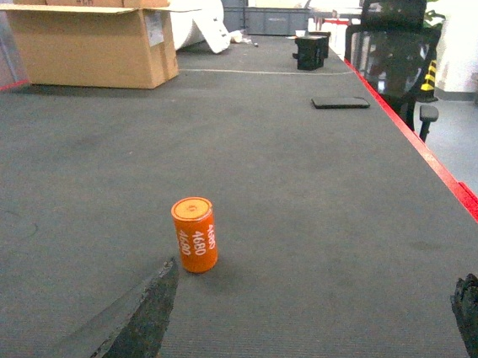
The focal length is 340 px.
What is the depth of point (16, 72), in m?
1.248
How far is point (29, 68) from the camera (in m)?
1.162
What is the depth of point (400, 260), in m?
0.433
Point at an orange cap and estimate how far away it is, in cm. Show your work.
Pixel: (195, 234)
Edge pixels: (189, 197), (202, 273)
Size in the image = sqrt((202 - 189)**2 + (273 - 197)**2) = 77 px
Physical size ~ 9.2 cm
Depth = focal length * physical size / size in the image = 340 * 9.2 / 77 = 40.6 cm
